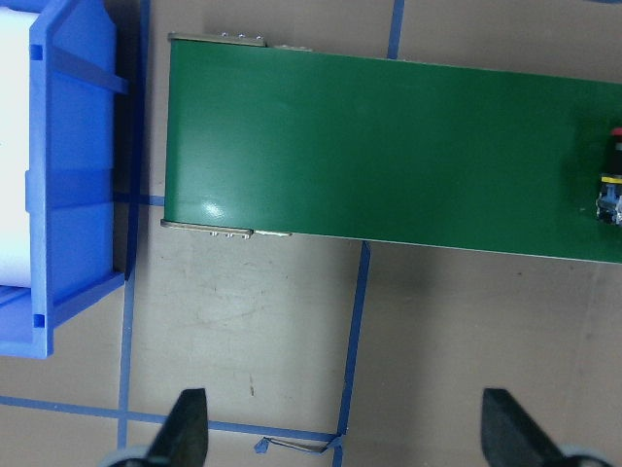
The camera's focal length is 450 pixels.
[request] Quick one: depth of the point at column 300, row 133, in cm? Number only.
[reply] 38.0
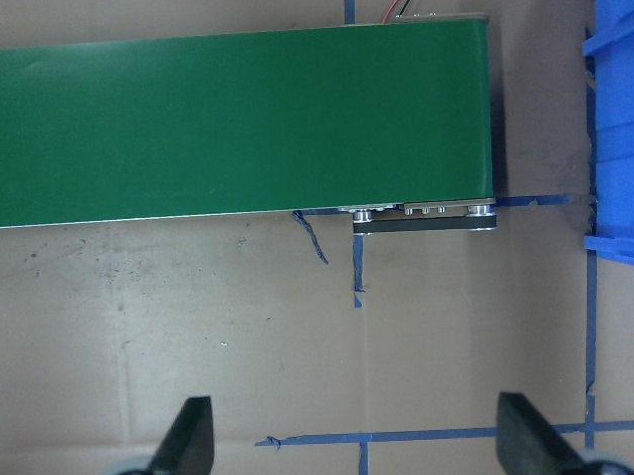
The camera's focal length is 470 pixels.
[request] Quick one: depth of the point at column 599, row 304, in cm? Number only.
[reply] 47.9
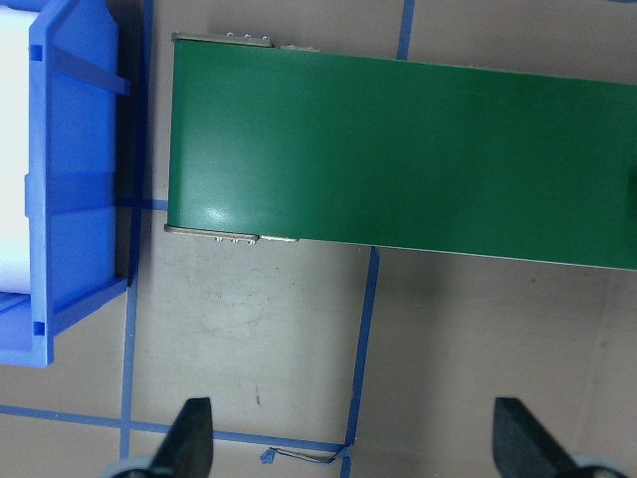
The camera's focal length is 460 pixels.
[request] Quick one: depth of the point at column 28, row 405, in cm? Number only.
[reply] 48.9
